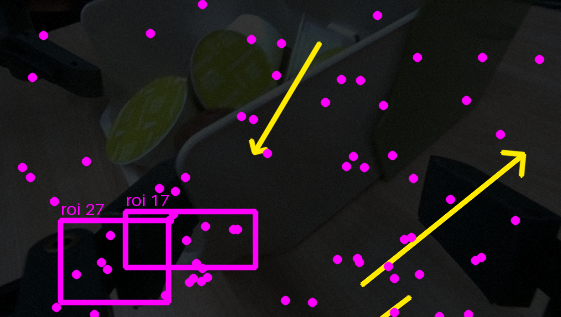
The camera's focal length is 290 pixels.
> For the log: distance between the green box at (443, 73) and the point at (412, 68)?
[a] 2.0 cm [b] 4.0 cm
b
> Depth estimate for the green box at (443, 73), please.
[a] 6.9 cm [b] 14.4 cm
b
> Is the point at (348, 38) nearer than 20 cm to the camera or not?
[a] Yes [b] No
a
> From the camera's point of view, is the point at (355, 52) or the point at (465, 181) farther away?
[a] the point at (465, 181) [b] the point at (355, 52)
b
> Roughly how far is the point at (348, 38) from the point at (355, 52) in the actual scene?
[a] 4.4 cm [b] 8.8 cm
b
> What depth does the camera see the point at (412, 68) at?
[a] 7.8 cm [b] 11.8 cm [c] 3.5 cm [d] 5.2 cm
b
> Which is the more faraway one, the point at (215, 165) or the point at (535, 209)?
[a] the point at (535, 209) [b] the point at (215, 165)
b
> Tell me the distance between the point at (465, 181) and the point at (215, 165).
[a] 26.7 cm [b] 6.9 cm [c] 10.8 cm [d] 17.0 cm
b
